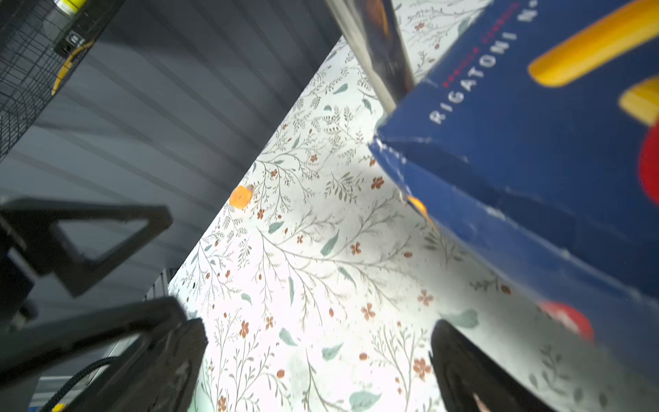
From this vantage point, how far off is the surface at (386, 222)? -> The camera sees the surface at (386, 222) at a depth of 25.2 centimeters.
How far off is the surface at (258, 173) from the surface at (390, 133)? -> The real-world distance between the surface at (390, 133) and the surface at (258, 173) is approximately 36.9 centimeters.
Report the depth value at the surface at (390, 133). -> From the viewpoint of this photo, the surface at (390, 133) is 12.1 centimeters away.
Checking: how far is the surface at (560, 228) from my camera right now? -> The range from the camera to the surface at (560, 228) is 7.0 centimeters.
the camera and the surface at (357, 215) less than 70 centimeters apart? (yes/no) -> Yes.
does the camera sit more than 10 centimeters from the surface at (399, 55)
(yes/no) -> Yes.
